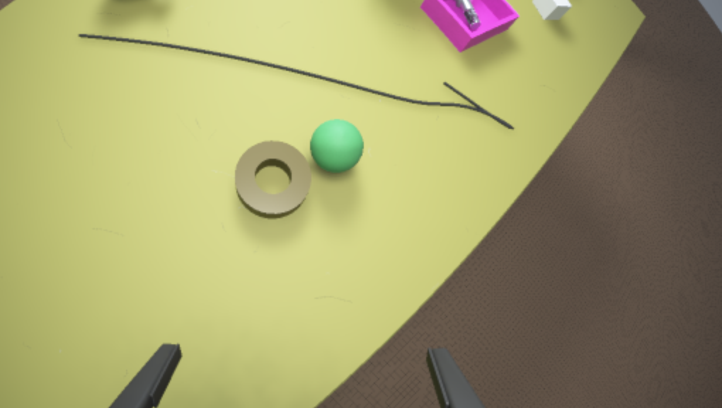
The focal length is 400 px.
Query: How far is the bolt at (466, 9) from pixel (143, 187)?
[A] 0.23 m
[B] 0.12 m
[C] 0.43 m
[D] 0.06 m
Result: [C]
Query: Is the gap between the camera and the ball at (336, 146) smaller than 0.7 m?
[A] Yes
[B] No
Result: [A]
Query: Pixel (70, 118) to the ball at (336, 146), how far?
[A] 0.43 m
[B] 0.27 m
[C] 0.68 m
[D] 0.17 m
Result: [B]
Query: Give me the depth of the bolt at (466, 9).
[A] 0.46 m
[B] 0.77 m
Result: [A]
Query: depth of pixel (239, 291)
[A] 0.20 m
[B] 0.32 m
Result: [B]
